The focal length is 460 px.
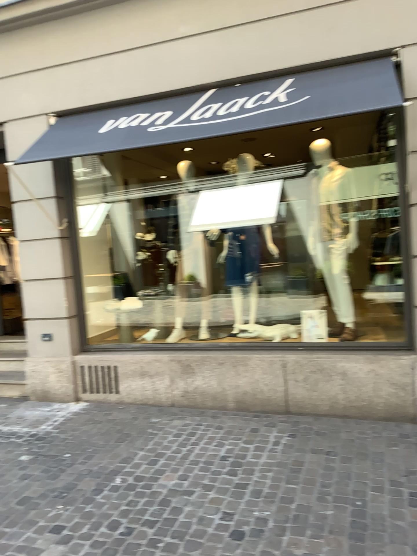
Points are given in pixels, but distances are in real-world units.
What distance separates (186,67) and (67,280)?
2.35 meters

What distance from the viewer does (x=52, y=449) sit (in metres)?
3.65

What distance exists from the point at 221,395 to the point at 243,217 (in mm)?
1773

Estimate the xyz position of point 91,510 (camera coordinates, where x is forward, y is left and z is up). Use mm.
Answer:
(2809, 714, -1414)

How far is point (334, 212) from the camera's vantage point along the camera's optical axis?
14.4 feet

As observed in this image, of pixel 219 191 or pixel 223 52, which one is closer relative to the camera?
pixel 223 52

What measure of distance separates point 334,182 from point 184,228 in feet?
5.22

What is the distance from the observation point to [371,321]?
4703mm

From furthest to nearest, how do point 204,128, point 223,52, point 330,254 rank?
point 330,254
point 223,52
point 204,128

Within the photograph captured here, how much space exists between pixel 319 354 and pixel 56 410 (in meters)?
2.54

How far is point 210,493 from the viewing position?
2.90 meters

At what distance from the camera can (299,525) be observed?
8.32 feet

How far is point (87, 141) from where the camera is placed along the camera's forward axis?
155 inches

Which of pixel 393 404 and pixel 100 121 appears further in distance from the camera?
pixel 100 121

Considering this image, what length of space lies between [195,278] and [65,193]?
158 cm

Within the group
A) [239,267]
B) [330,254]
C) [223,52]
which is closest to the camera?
[223,52]

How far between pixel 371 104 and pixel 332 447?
2.49 metres

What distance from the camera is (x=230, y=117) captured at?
360 centimetres

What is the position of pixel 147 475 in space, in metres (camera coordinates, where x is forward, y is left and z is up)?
(3.16, 0.42, -1.36)

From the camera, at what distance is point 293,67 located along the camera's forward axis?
382cm

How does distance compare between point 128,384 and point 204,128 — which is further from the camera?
point 128,384

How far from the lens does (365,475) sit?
2994 millimetres

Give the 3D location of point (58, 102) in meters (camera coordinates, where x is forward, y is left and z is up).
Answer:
(4.52, 1.46, 1.69)
